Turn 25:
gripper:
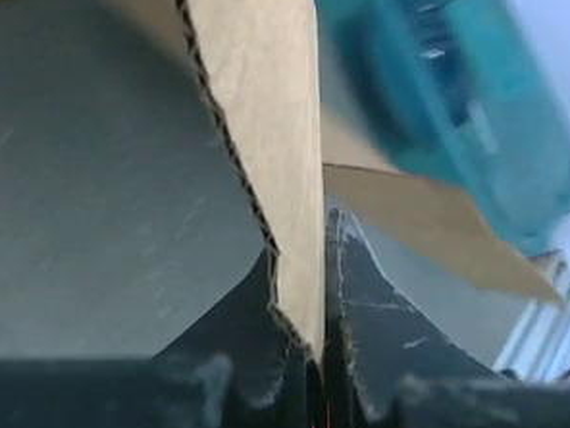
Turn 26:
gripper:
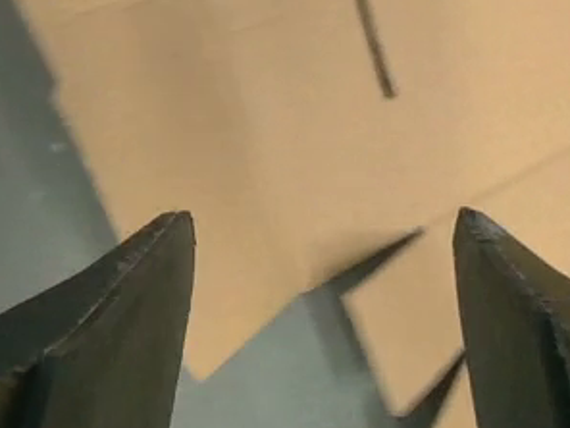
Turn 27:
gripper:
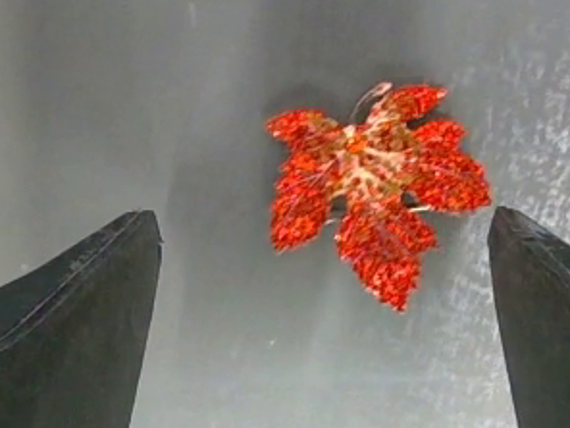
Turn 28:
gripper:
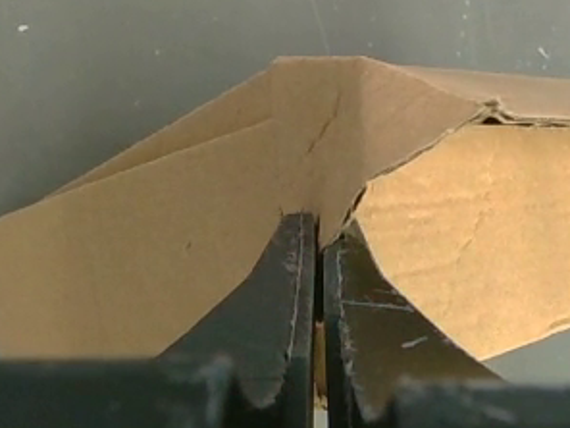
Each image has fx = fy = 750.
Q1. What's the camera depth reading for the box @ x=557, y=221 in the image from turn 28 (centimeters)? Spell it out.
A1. Twenty-three centimetres.

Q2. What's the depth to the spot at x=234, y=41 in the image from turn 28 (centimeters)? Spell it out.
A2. Thirty-nine centimetres.

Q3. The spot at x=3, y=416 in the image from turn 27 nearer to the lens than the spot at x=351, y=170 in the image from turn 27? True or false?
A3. True.

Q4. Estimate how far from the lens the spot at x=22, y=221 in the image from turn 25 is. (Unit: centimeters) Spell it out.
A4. Forty-three centimetres.

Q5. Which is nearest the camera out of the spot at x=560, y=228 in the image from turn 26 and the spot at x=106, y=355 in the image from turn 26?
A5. The spot at x=106, y=355 in the image from turn 26.

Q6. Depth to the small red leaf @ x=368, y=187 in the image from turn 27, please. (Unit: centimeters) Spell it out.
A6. Sixteen centimetres.

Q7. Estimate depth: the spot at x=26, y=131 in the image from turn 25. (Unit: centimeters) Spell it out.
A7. Forty-four centimetres.

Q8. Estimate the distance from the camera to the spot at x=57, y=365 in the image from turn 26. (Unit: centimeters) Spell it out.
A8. Eight centimetres.

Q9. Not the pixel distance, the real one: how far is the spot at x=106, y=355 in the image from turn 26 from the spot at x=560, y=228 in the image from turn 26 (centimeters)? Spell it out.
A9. Thirty centimetres.

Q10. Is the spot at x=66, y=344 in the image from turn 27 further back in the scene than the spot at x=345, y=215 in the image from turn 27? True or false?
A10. False.

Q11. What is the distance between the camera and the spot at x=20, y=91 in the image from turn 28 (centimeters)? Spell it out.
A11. Thirty-two centimetres.

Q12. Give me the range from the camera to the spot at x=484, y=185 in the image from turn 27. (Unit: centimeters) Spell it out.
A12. Fifteen centimetres.

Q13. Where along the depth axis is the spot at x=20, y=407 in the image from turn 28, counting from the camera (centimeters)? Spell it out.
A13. Three centimetres.

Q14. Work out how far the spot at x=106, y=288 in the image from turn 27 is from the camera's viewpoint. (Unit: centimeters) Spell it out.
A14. Twelve centimetres.

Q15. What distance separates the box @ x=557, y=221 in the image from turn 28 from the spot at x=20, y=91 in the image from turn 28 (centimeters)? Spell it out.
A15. Twenty-three centimetres.

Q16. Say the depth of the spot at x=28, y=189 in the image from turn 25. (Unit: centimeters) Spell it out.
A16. Forty-four centimetres.

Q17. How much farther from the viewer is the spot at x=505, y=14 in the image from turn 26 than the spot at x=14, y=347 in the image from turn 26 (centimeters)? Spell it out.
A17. Twenty-four centimetres.

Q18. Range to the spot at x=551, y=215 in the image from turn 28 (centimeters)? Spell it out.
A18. Twenty-two centimetres.

